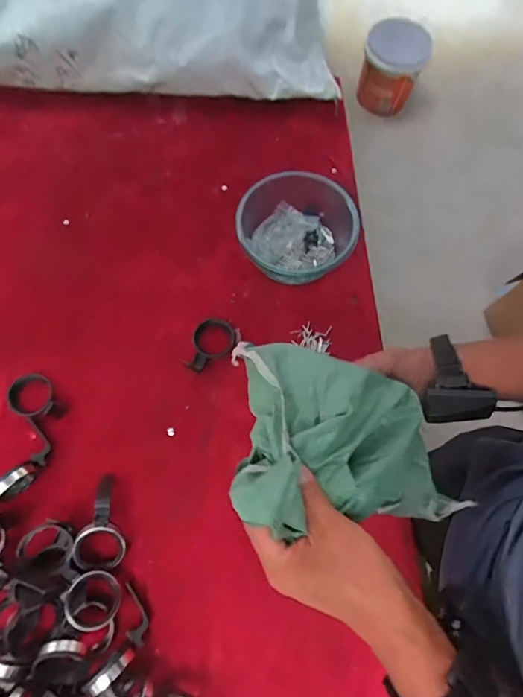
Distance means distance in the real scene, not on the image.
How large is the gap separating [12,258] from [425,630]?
79.1 centimetres

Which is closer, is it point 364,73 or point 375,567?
point 375,567

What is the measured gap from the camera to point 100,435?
0.703m

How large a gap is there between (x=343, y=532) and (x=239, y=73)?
2.701 ft

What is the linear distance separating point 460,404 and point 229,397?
1.271ft

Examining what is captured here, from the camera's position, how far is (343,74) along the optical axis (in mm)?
1472

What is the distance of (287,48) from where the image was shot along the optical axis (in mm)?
824

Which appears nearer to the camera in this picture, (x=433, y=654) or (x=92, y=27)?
(x=433, y=654)

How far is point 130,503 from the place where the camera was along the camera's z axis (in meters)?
0.678

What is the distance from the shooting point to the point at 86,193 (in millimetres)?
848

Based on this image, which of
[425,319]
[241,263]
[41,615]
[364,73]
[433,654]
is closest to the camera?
[433,654]

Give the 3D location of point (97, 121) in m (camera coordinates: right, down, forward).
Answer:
(-0.319, -0.444, 0.848)

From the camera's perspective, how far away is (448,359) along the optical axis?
48.5cm

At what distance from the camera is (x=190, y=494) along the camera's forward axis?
701 millimetres

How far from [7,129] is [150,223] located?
0.353 metres

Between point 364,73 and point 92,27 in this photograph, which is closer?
point 92,27

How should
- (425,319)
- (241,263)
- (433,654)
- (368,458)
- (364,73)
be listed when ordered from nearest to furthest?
(433,654)
(368,458)
(241,263)
(364,73)
(425,319)

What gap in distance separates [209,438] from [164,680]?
0.329 metres

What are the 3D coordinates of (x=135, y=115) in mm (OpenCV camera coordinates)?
(-245, -454, 847)

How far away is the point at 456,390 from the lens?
1.502 feet

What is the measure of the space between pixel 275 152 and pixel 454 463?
65.5 cm

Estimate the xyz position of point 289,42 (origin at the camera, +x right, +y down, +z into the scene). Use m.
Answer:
(0.053, -0.581, 0.824)

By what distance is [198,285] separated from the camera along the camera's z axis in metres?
0.797
